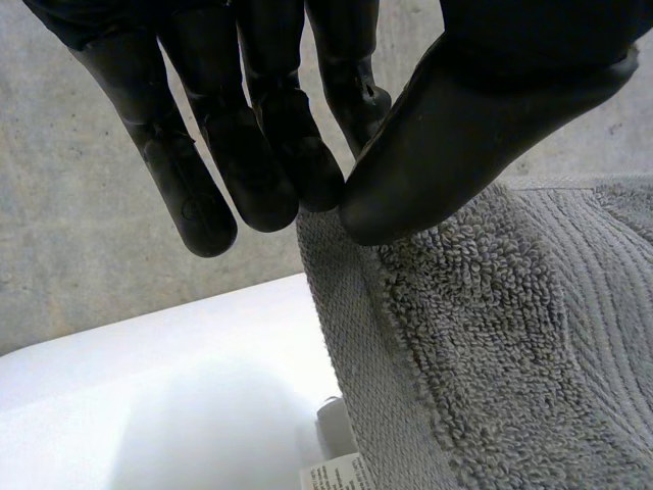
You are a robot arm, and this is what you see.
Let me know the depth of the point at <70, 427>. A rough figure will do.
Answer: 281 mm
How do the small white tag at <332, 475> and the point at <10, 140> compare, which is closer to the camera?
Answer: The small white tag at <332, 475>
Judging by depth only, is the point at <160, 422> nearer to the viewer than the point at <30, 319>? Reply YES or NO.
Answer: YES
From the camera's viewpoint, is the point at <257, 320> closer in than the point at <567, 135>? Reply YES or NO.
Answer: YES
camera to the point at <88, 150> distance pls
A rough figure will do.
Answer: 443 mm
